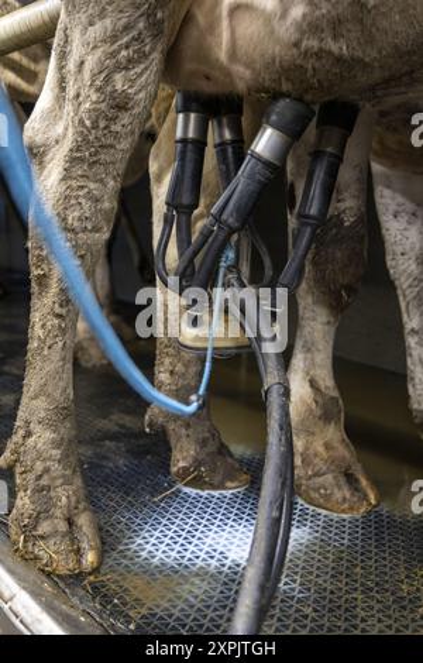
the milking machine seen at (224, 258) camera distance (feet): 6.3
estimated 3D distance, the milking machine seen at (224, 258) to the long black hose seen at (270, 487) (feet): 1.4
